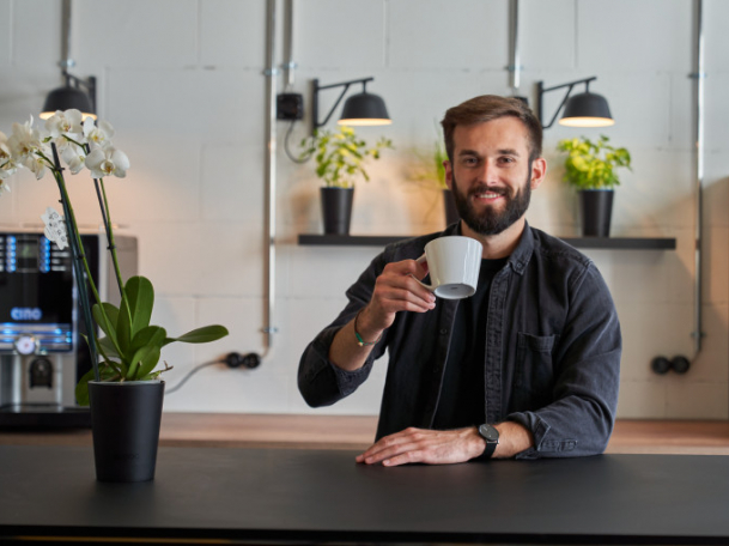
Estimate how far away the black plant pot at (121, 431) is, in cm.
106.8
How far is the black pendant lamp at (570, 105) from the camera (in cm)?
263.7
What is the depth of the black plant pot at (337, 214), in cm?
275.8
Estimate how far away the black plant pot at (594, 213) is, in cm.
274.8
